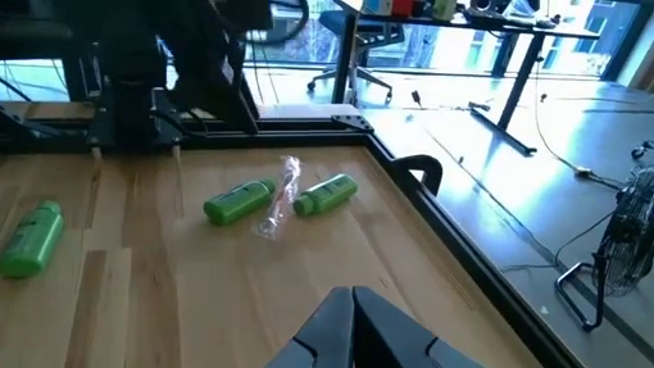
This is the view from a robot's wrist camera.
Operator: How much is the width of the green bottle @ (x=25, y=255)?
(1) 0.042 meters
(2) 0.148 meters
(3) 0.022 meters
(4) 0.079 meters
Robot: 1
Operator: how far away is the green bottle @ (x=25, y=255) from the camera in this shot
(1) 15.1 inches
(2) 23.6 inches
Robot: 1
